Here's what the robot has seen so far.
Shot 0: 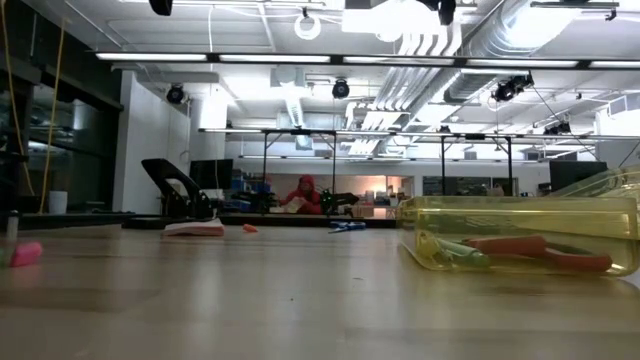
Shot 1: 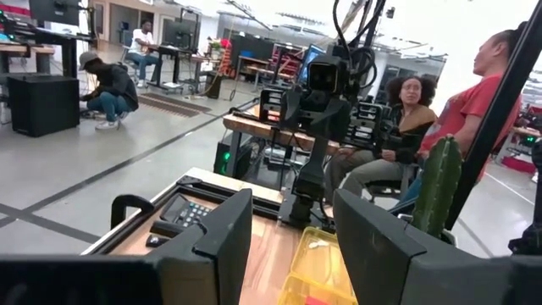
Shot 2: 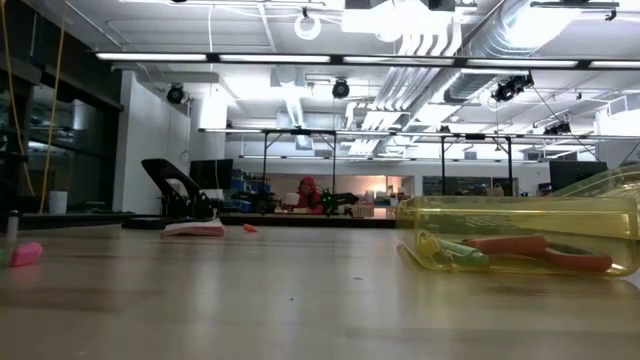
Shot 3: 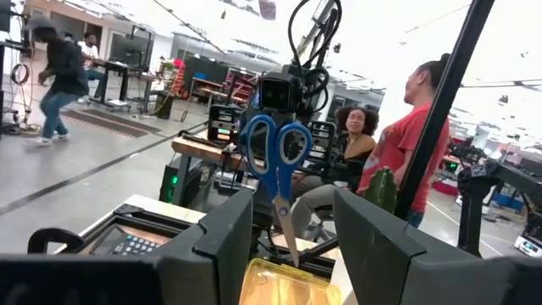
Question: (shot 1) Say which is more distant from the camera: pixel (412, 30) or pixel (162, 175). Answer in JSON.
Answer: {"answer": "pixel (412, 30)"}

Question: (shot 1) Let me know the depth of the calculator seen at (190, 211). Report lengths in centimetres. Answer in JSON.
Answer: {"answer_cm": 69}

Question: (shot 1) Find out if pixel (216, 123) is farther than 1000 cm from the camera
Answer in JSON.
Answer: {"answer": false}

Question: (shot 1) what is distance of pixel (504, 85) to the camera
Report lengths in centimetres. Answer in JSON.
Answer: {"answer_cm": 59}

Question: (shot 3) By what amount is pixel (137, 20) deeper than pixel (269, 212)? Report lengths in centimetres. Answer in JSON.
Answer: {"answer_cm": 435}

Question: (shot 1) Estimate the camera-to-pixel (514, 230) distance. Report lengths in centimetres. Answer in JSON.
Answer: {"answer_cm": 309}

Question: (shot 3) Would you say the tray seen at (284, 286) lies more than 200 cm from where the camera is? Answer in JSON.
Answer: {"answer": false}

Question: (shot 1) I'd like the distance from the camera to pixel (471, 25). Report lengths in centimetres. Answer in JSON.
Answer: {"answer_cm": 419}

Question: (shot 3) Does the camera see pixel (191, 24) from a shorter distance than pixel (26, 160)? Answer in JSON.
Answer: {"answer": false}

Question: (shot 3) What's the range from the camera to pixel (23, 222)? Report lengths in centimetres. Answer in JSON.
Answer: {"answer_cm": 193}

